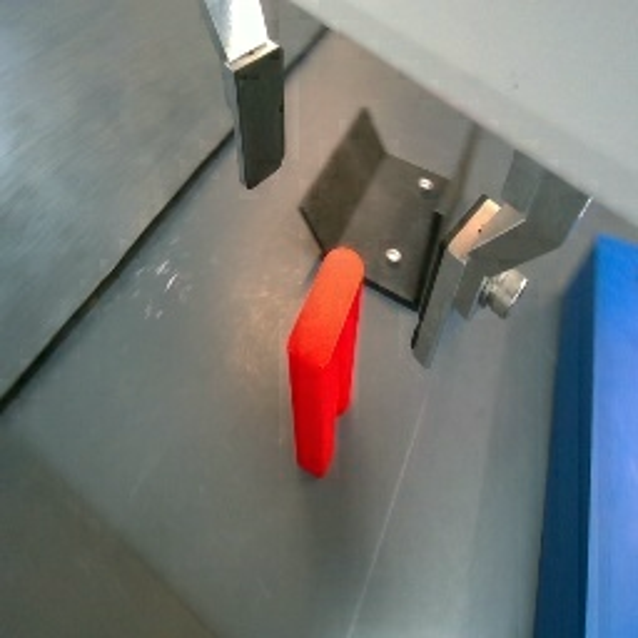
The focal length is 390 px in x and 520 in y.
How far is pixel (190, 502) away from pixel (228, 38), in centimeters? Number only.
19.6
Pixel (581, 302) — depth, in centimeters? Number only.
26.4
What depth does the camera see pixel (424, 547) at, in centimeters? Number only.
22.6
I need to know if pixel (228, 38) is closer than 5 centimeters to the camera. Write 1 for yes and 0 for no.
0
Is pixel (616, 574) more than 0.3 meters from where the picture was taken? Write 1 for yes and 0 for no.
0
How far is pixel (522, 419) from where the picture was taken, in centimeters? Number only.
26.1
